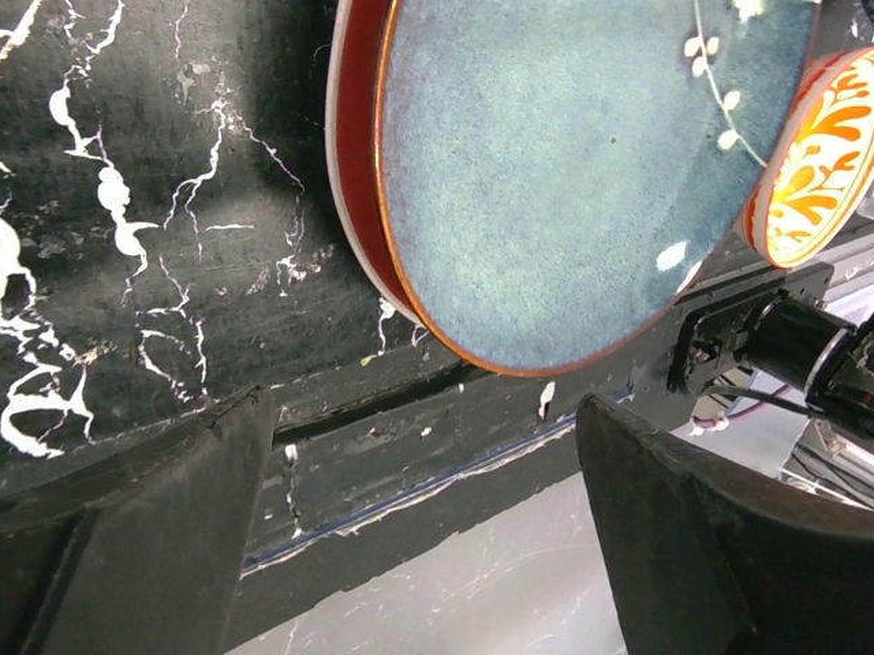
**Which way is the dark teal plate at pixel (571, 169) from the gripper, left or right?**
My answer: right.

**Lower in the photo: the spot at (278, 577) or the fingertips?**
In the photo, the spot at (278, 577) appears lower than the fingertips.

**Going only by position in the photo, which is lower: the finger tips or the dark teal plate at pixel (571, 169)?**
In the photo, the finger tips appear lower than the dark teal plate at pixel (571, 169).

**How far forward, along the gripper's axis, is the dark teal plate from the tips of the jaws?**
11.3 centimeters in the pointing direction.

